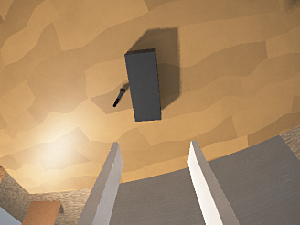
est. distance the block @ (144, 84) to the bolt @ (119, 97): 0.049 meters.
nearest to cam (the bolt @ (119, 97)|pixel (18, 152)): The bolt @ (119, 97).
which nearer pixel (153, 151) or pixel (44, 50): Pixel (44, 50).
